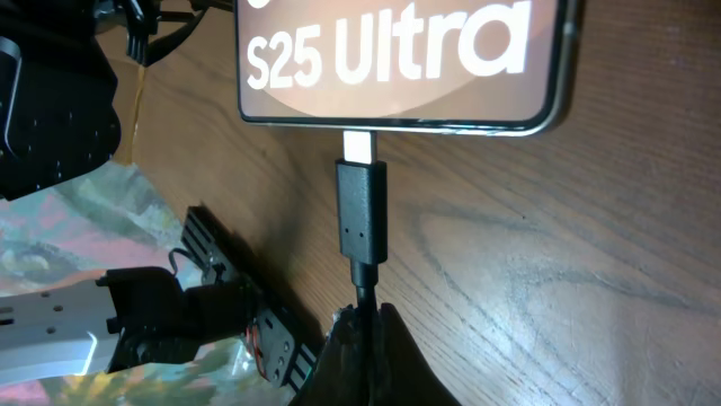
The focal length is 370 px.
Operator: Does pixel (382, 224) sit beyond the 200 mm mark from the camera? Yes or no?
Robot: No.
Operator: From this vantage point, how far off is pixel (213, 152) in millimeters?
Robot: 536
Operator: From the camera's point of view, is pixel (599, 78) more than 490 mm away? Yes or no?
Robot: No.
Operator: How far from the camera would you say pixel (302, 91) is in millimeters?
Robot: 79
